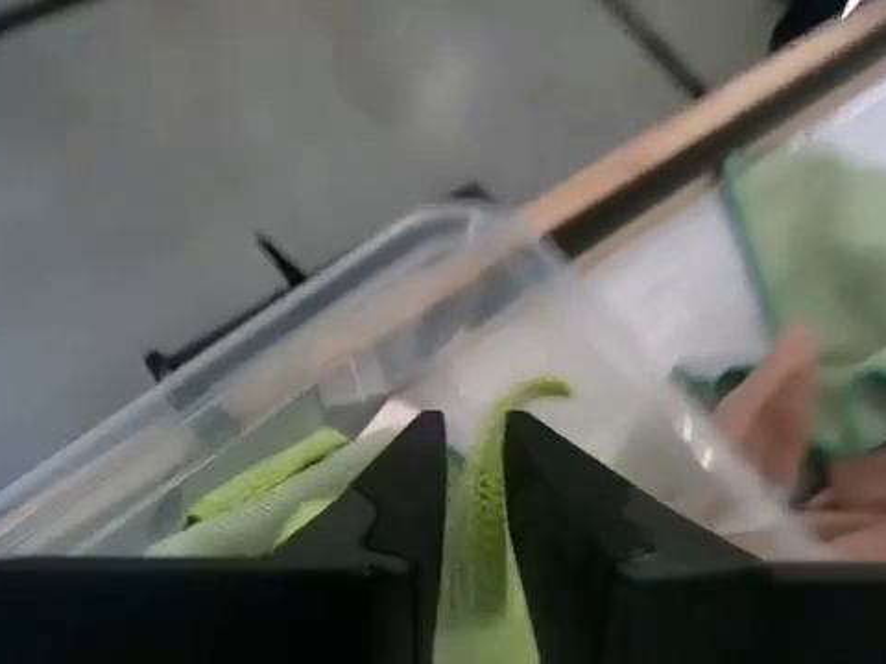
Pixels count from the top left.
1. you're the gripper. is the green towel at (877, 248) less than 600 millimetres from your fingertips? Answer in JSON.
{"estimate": true}
